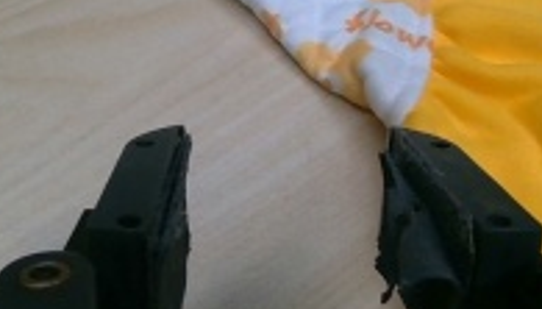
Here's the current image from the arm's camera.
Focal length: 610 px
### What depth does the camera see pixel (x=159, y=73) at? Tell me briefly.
Roughly 157 mm.

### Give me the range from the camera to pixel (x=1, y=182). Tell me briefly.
Approximately 134 mm.

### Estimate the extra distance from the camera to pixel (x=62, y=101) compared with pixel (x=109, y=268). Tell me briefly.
Something like 75 mm.

